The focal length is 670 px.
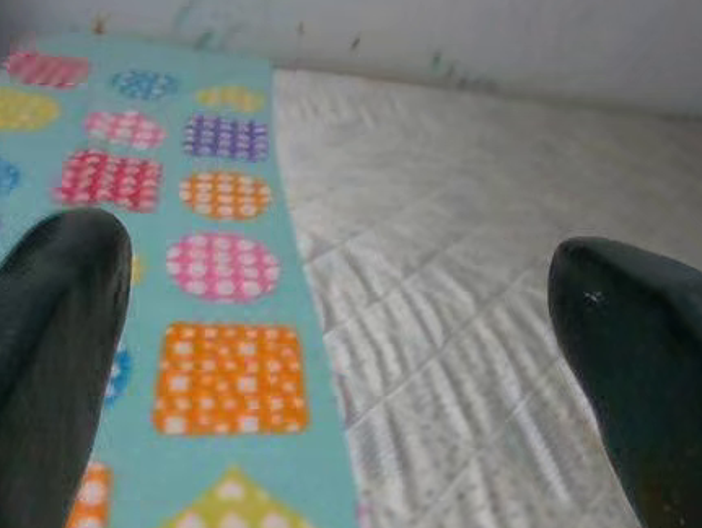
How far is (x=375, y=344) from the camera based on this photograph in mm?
718

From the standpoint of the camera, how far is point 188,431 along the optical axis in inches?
22.58

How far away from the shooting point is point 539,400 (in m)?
0.698

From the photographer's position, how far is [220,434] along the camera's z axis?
57.8cm

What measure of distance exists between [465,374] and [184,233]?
37.2 cm

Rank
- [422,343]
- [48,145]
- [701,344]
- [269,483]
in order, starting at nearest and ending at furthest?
[701,344] → [269,483] → [422,343] → [48,145]

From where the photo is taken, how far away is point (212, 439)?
0.571 m

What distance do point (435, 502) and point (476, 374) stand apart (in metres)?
0.176

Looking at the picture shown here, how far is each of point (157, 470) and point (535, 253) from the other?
0.609 m

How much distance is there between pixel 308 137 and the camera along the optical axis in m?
1.126

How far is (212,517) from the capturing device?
0.512 m

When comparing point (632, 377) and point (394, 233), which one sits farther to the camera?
point (394, 233)

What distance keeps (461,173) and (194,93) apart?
49.4 cm

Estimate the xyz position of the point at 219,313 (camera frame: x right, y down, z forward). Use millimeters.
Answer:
(-141, 53, 704)

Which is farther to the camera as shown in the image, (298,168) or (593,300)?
(298,168)

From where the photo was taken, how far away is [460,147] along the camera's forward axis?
1.227m

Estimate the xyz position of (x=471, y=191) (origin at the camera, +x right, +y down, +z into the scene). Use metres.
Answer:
(0.193, -0.118, 1.074)

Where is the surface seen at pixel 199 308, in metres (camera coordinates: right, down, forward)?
(-0.163, 0.048, 0.705)

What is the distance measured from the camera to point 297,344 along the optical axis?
0.692m

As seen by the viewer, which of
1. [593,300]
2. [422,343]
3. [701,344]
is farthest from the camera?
[422,343]

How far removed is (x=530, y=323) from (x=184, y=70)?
2.692 feet

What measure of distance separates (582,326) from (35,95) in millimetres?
1102

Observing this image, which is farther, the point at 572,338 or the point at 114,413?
the point at 114,413
